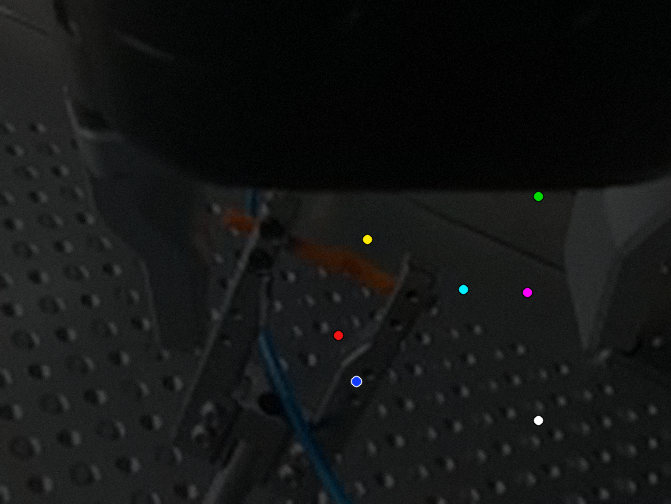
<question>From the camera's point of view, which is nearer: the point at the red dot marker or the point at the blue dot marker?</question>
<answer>point at the blue dot marker</answer>
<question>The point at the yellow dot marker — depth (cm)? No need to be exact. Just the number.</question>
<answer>47</answer>
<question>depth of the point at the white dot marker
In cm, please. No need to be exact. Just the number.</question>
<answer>42</answer>
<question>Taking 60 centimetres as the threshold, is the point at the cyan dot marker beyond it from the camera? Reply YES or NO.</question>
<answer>NO</answer>
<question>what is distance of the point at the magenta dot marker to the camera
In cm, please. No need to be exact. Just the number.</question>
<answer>48</answer>
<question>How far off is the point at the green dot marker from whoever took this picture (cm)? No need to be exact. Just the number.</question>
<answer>55</answer>
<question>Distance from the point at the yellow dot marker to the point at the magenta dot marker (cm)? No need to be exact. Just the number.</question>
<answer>8</answer>
